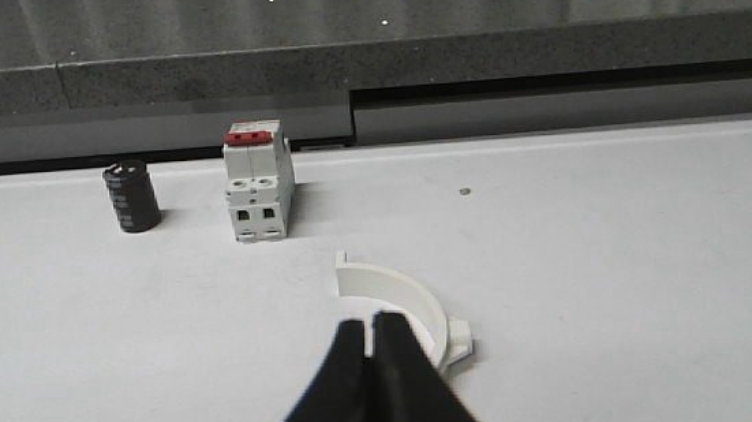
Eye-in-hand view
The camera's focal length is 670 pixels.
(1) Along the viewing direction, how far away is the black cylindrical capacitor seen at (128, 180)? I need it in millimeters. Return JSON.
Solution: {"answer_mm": 478}
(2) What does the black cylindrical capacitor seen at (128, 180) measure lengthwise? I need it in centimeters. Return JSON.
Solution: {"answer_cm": 5.2}
